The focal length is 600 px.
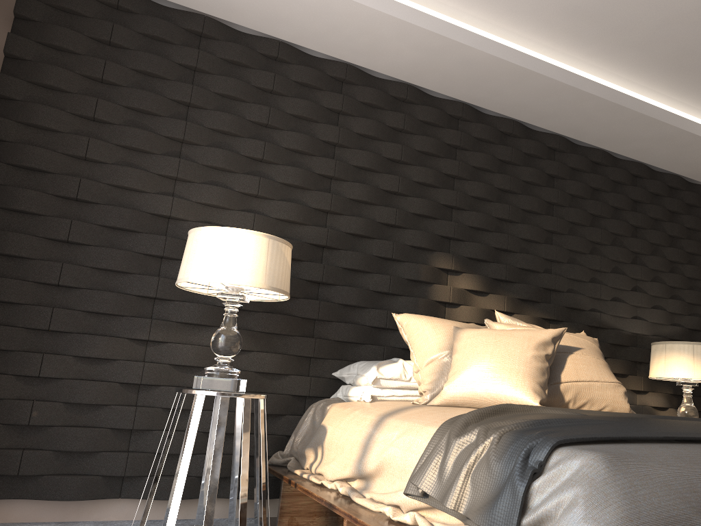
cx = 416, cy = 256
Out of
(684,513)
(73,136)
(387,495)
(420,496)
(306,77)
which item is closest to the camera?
(684,513)

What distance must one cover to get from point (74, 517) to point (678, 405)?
3845mm

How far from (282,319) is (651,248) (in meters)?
2.86

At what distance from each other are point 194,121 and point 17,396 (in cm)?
149

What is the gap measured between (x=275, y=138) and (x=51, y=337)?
4.73ft

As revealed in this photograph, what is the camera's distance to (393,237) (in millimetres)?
3513

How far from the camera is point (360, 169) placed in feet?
11.4

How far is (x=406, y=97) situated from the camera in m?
3.66

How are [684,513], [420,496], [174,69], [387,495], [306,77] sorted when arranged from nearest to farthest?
[684,513] < [420,496] < [387,495] < [174,69] < [306,77]

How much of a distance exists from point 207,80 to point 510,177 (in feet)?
6.32

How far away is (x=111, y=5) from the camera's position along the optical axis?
2.97m

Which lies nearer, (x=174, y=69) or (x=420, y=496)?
(x=420, y=496)

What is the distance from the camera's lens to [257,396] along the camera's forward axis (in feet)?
7.77

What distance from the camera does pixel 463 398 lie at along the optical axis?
2434 millimetres

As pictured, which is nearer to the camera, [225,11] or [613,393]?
[613,393]

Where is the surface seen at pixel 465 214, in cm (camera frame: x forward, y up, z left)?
(376, 26, -30)

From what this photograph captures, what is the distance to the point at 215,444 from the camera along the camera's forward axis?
7.29ft

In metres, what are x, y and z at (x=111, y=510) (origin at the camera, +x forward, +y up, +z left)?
(2.68, -1.13, 1.36)

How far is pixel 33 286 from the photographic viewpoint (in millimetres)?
2620

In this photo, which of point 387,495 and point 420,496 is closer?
point 420,496

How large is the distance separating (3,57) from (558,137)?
3.23m

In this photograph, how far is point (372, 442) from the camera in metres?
2.25

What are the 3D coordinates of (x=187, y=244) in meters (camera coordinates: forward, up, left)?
(2.45, 0.05, 0.93)
